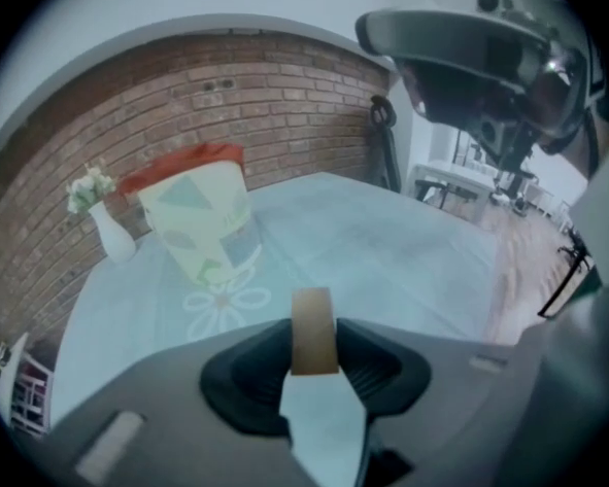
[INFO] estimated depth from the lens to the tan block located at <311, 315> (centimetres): 10
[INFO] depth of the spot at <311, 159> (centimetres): 75
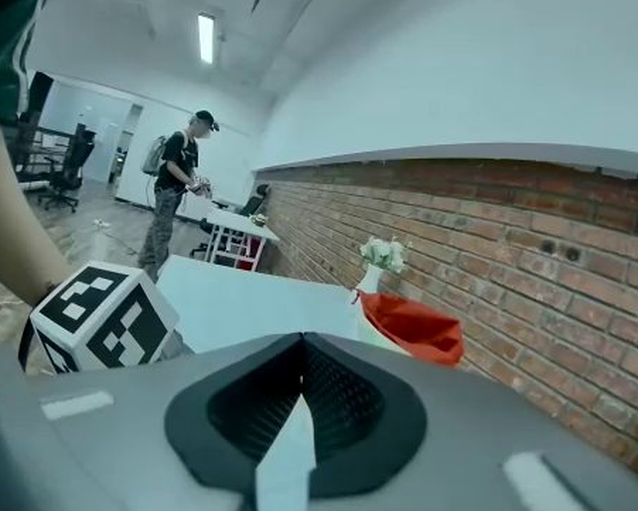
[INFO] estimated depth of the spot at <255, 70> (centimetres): 284
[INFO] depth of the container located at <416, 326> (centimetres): 40
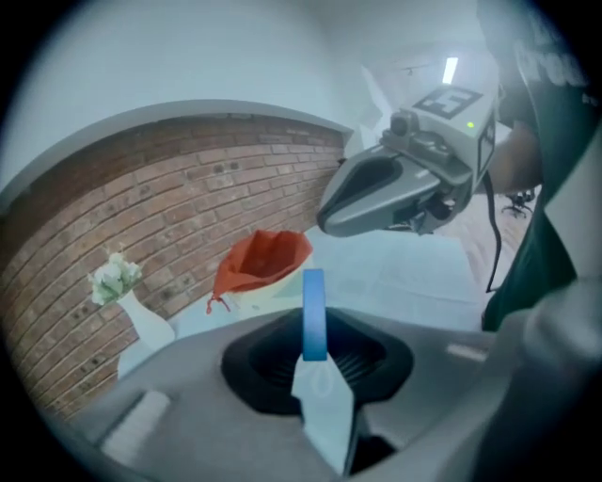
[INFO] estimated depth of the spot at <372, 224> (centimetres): 11
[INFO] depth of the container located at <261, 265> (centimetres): 34
